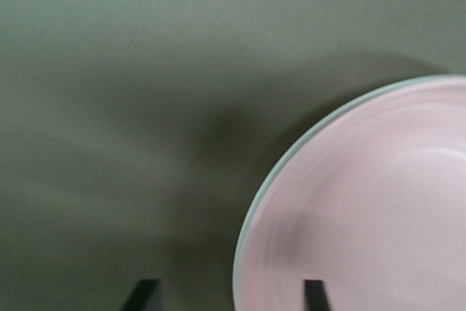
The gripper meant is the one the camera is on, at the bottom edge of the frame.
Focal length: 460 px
Measured against the claw, the pink plate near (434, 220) lies right.
The up/down offset of the pink plate from the tool axis, in the gripper frame, is 0.5 centimetres up.
